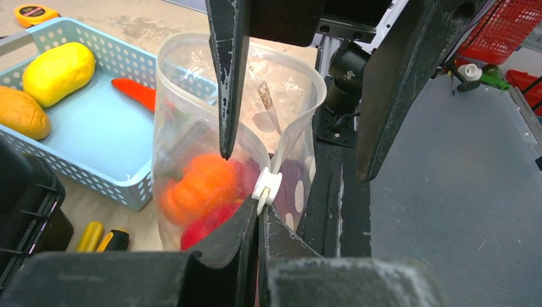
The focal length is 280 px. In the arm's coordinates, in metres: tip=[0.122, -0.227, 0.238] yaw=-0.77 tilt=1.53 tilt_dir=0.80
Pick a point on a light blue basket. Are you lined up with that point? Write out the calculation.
Light blue basket: at (94, 148)
Where the gripper would land if it went straight down: (260, 200)
Gap right in the picture ≈ -0.220 m
Gap up in the picture ≈ 0.184 m
Picture right, in the arm's axes = (cos(yaw), sin(yaw)) = (cos(-0.77), sin(-0.77)) = (0.718, -0.696)
Picture up, in the arm's axes = (-sin(yaw), cos(yaw)) = (0.696, 0.718)
Move = gap right × picture right + gap up × picture up = -0.220 × (0.718, -0.696) + 0.184 × (0.696, 0.718) = (-0.030, 0.285) m
Target = tip + move = (0.122, -0.227) + (-0.030, 0.285) = (0.092, 0.058) m
Length of the move = √((-0.030)² + 0.285²) = 0.287 m
Lined up (within 0.02 m)? 0.287 ≥ 0.02, so no
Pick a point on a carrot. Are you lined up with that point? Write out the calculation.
Carrot: at (136, 91)
Where the gripper would land if it went straight down: (260, 200)
Gap right in the picture ≈ -0.191 m
Gap up in the picture ≈ 0.293 m
Picture right, in the arm's axes = (cos(yaw), sin(yaw)) = (cos(-0.77), sin(-0.77)) = (0.718, -0.696)
Picture up, in the arm's axes = (-sin(yaw), cos(yaw)) = (0.696, 0.718)
Move = gap right × picture right + gap up × picture up = -0.191 × (0.718, -0.696) + 0.293 × (0.696, 0.718) = (0.067, 0.343) m
Target = tip + move = (0.122, -0.227) + (0.067, 0.343) = (0.189, 0.116) m
Length of the move = √(0.067² + 0.343²) = 0.349 m
Lined up (within 0.02 m)? 0.349 ≥ 0.02, so no
